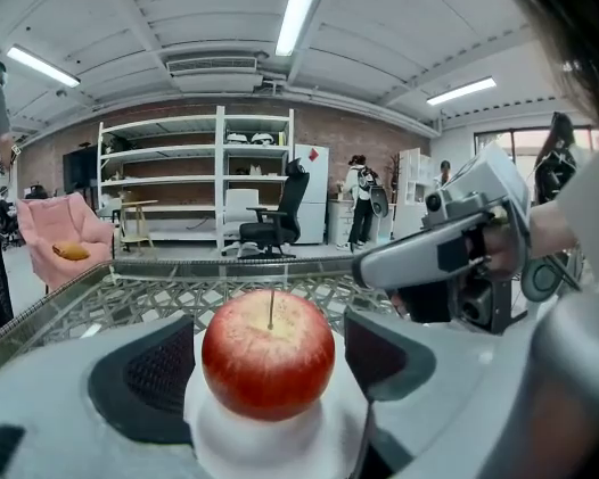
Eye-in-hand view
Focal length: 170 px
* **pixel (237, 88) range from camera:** 2.15 metres
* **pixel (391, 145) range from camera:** 3.48 metres
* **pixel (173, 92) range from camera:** 1.90 metres
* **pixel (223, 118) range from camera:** 1.87 metres
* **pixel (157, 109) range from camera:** 1.99 metres
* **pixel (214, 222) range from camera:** 2.77 metres
